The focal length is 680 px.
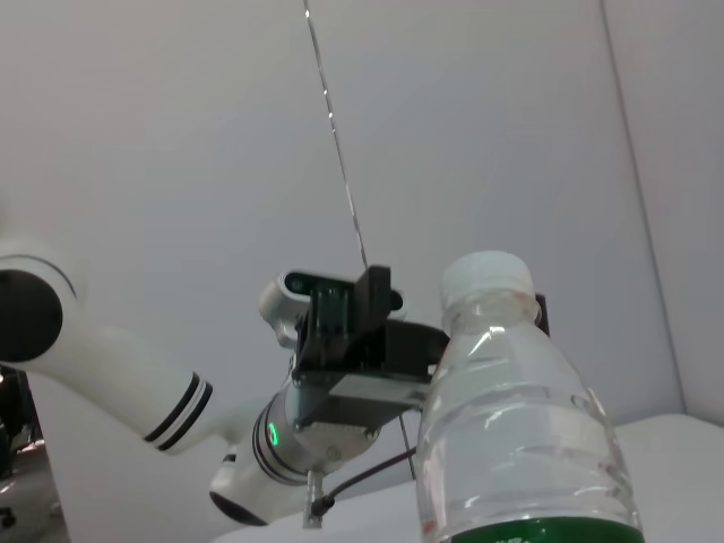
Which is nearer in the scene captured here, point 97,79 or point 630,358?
point 97,79

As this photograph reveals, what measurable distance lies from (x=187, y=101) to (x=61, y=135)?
0.141 m

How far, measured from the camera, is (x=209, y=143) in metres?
0.785

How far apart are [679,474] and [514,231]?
0.323m

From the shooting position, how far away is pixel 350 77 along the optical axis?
2.646ft

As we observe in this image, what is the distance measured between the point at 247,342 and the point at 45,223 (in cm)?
25.5

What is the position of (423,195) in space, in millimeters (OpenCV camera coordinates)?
(65, -94, 824)

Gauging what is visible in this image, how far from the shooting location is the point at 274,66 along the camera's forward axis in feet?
2.603

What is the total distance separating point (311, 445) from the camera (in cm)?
42.6

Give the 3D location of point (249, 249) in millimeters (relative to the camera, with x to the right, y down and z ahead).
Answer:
(-140, -27, 796)

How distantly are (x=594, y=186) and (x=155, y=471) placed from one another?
24.50 inches

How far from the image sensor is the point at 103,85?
767 mm

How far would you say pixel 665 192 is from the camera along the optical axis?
0.815 metres

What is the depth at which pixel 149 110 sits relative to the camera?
775 millimetres

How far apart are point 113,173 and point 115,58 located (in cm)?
12.8

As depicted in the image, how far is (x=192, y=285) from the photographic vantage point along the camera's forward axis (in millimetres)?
788

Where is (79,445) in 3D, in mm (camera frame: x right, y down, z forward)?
(-320, 190, 764)

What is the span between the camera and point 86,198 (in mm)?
767

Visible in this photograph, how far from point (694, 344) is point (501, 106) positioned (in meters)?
0.368
